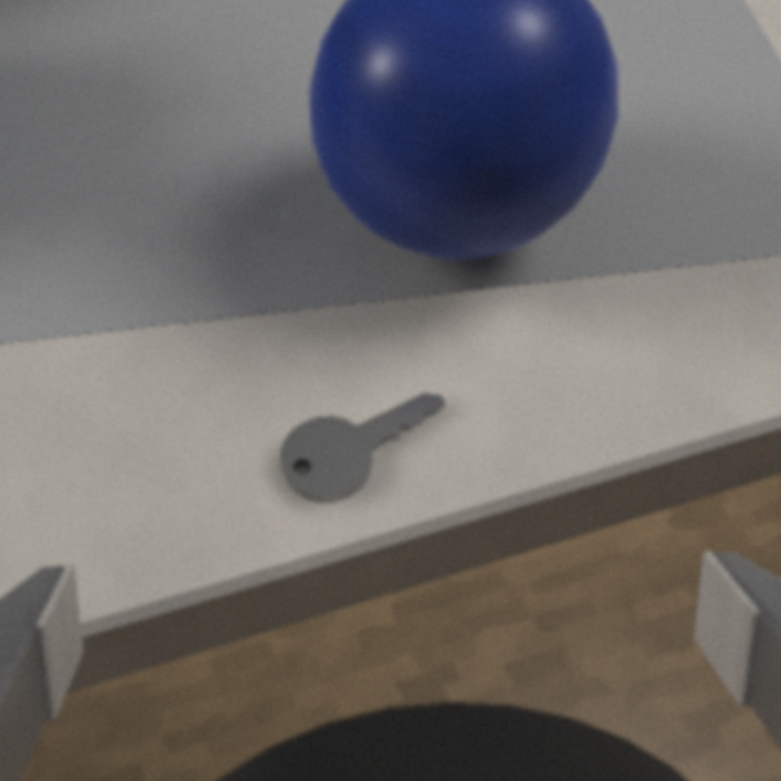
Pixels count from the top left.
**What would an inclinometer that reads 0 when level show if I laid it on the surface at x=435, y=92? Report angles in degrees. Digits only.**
50

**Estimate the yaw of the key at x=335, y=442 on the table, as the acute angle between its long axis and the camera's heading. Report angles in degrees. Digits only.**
47

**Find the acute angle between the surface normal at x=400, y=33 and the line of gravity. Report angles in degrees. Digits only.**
36

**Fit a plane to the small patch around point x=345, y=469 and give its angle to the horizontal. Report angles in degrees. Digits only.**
1

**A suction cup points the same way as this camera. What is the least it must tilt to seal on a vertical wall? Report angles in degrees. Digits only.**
56

